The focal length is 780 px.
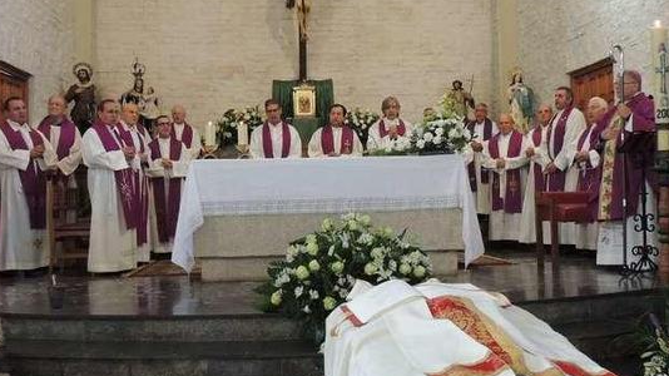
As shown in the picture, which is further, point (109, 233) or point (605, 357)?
point (109, 233)

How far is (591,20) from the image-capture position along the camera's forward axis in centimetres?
971

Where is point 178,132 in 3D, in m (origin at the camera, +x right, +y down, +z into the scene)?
(-2.16, -0.77, 10.84)

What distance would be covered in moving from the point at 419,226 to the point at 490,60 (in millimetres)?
7246

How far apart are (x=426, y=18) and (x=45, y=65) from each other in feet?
19.6

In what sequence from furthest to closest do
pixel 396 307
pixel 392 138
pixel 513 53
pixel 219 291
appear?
pixel 513 53 → pixel 392 138 → pixel 219 291 → pixel 396 307

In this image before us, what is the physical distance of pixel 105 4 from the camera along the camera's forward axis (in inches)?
492

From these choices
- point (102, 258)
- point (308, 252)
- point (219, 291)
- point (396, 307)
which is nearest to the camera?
point (396, 307)

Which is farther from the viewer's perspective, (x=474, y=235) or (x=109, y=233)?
(x=109, y=233)

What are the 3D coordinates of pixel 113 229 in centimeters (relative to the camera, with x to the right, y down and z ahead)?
(-226, 43, 805)

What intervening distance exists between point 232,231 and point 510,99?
6.33m

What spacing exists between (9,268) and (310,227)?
3.59 m

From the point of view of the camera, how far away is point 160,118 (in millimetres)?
10263

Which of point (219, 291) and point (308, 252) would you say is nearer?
point (308, 252)

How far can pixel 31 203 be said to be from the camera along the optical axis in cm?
818

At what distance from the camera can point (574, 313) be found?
4722 mm

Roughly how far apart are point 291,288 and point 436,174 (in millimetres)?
2454

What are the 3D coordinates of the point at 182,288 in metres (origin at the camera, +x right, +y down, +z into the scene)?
(-1.18, 0.78, 6.06)

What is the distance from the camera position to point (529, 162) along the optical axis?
9598 mm

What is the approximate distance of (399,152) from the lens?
663 centimetres

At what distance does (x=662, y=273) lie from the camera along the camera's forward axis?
5.49m

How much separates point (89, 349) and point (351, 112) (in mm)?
8293

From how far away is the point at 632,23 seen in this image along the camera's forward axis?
28.8 feet
